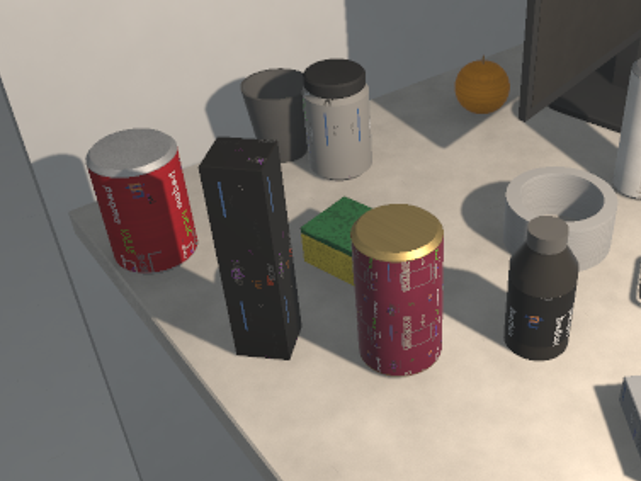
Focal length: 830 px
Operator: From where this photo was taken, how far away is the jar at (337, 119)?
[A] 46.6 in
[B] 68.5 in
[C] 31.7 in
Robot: C
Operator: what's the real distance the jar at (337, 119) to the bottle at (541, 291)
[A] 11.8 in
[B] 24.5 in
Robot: A
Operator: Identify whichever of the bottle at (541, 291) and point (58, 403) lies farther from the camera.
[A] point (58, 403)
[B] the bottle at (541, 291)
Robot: A
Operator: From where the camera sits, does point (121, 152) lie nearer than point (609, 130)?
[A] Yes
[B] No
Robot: A
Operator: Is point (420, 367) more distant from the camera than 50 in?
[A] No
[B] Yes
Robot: A
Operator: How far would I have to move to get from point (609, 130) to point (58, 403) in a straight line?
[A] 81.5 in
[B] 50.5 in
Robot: B
